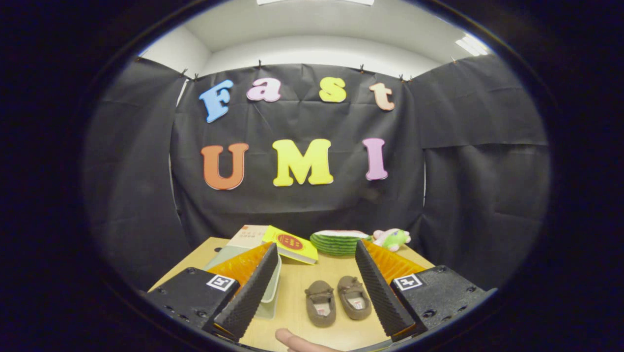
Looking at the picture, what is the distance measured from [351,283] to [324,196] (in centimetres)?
63.1

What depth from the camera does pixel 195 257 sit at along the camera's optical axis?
1.719 feet

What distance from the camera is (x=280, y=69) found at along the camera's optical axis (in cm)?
94.3

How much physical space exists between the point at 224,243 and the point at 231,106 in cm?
103.8

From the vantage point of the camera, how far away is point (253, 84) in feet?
3.04

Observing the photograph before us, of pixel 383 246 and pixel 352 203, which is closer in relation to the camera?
pixel 383 246

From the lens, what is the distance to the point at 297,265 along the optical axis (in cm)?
60.3

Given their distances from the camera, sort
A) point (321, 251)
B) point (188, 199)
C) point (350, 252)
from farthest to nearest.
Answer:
point (188, 199) > point (321, 251) > point (350, 252)

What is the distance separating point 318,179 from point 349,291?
72.2 centimetres

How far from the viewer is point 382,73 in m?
1.01

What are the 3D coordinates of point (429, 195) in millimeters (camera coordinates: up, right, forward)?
(-164, 871, 925)

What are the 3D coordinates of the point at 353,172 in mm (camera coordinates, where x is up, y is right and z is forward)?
(25, 258, 962)

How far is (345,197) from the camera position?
0.95m

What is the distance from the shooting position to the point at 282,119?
3.102 ft

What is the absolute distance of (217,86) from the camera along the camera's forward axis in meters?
0.88

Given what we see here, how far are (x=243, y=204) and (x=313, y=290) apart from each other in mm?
726

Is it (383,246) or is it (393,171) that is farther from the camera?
(393,171)

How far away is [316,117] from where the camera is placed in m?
0.96

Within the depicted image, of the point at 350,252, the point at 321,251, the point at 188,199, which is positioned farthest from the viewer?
the point at 188,199

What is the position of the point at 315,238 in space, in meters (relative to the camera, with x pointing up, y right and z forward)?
(-0.342, 0.016, 0.703)

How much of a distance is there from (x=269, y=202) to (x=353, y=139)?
69.5 cm

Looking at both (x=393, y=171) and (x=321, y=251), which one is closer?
(x=321, y=251)

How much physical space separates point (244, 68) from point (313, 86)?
0.65m
